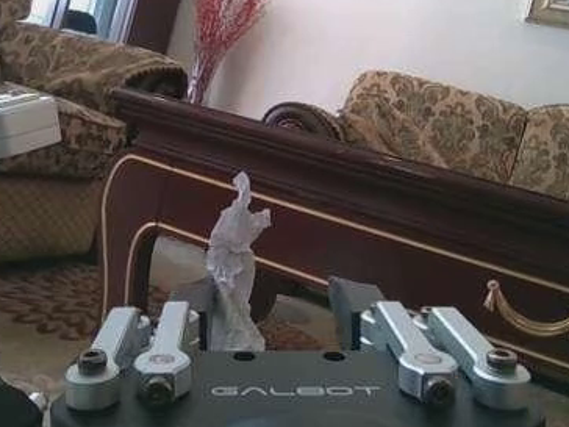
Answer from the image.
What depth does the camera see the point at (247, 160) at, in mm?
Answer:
915
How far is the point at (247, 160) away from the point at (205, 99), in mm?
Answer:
2314
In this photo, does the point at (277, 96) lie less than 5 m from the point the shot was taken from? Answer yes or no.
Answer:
Yes
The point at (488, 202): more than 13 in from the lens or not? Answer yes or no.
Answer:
Yes
